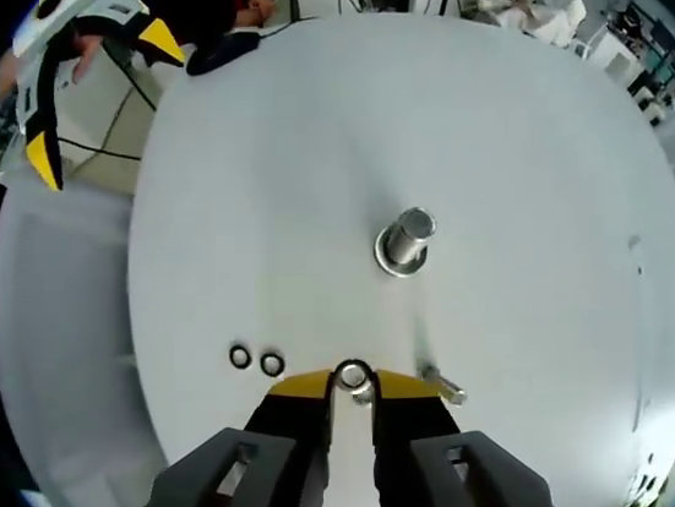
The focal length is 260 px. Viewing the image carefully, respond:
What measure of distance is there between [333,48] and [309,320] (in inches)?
12.18

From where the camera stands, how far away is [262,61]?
0.251 meters

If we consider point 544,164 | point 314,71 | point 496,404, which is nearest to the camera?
point 496,404

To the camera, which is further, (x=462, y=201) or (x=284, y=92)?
(x=284, y=92)

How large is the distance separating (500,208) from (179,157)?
12.21 inches

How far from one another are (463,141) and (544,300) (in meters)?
0.160

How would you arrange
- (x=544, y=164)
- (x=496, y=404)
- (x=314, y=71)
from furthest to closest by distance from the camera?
(x=314, y=71)
(x=544, y=164)
(x=496, y=404)

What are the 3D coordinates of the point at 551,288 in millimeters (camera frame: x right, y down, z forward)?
(186, 29, 168)

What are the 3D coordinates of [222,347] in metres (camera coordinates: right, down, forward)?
(-0.087, 0.070, 0.175)

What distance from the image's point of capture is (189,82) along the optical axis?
0.257 m

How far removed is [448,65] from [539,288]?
27.0 centimetres

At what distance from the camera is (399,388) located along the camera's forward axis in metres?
0.086

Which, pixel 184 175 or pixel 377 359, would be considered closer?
pixel 377 359

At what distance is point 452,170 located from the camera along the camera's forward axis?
0.198m

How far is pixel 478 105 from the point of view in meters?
0.217

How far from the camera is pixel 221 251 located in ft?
0.632

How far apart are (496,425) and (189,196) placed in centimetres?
33.0

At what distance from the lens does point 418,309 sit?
173 mm

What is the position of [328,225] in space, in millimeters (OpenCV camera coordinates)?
(-6, -20, 192)

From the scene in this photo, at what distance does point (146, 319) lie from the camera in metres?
0.184

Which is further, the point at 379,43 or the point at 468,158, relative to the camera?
the point at 379,43

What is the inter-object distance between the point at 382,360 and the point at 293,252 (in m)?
0.100

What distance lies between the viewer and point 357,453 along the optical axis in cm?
14.9
